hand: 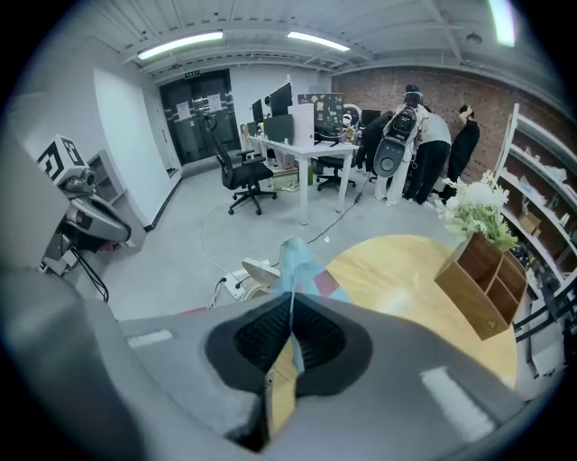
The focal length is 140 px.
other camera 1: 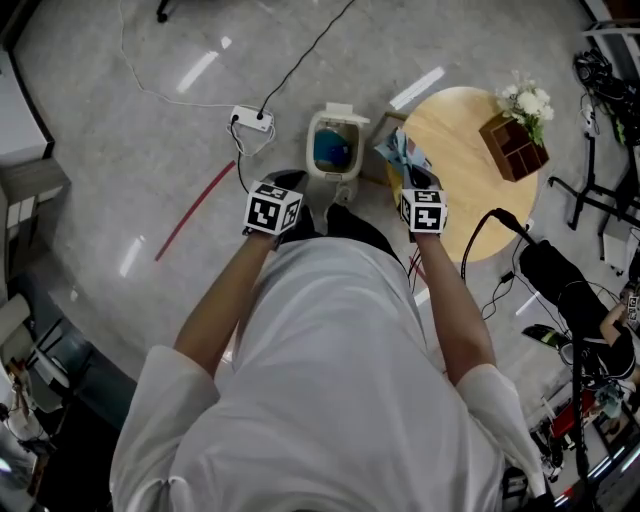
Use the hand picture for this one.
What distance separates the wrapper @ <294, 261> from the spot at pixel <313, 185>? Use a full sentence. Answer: A string stretched from the wrapper @ <294, 261> to the spot at pixel <313, 185> would measure 84.5in.
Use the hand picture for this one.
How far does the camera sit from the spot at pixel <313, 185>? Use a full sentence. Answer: The distance from the camera to the spot at pixel <313, 185> is 84.2in.
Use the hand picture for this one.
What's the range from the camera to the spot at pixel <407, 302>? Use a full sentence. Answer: Seen from the camera, the spot at pixel <407, 302> lies at a depth of 7.4in.
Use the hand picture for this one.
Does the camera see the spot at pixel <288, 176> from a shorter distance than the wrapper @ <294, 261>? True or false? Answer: false
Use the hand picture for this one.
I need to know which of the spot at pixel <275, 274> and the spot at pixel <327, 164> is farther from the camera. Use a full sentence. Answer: Out of the spot at pixel <275, 274> and the spot at pixel <327, 164>, the one further from the camera is the spot at pixel <327, 164>.
